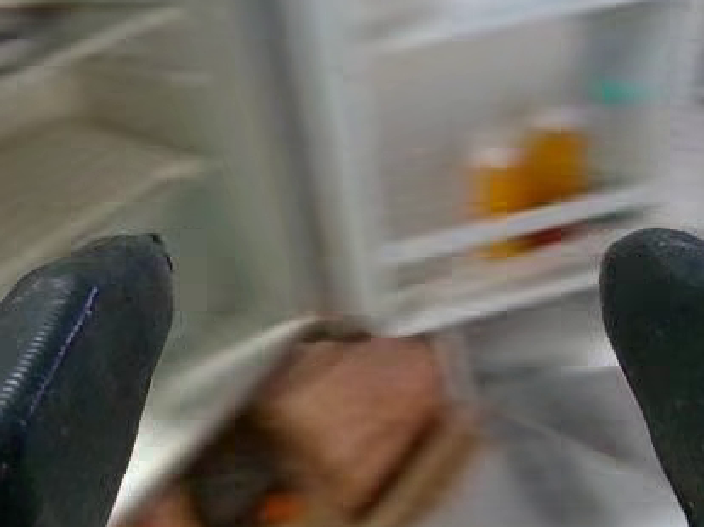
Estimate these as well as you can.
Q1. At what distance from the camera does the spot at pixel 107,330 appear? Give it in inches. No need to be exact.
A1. 3 in

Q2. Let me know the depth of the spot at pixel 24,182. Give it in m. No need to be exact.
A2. 0.77 m

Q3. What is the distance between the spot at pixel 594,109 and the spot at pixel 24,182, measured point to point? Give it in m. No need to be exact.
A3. 0.65 m

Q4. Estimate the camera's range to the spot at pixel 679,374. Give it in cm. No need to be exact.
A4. 8 cm

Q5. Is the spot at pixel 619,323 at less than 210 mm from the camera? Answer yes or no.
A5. yes

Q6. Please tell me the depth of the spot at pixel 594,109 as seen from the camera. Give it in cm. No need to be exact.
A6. 77 cm

